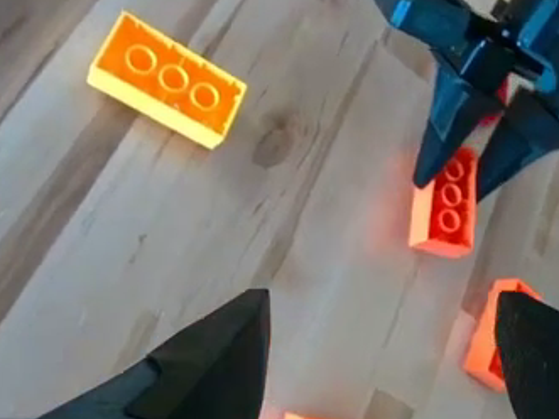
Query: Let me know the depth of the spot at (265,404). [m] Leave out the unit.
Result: 0.275
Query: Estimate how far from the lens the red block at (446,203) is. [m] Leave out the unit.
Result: 0.316
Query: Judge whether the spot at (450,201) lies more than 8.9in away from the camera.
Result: Yes
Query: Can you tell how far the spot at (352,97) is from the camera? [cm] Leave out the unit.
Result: 32.6
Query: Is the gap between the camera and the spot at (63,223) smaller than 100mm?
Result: No
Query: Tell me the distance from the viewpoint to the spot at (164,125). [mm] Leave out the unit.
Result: 276
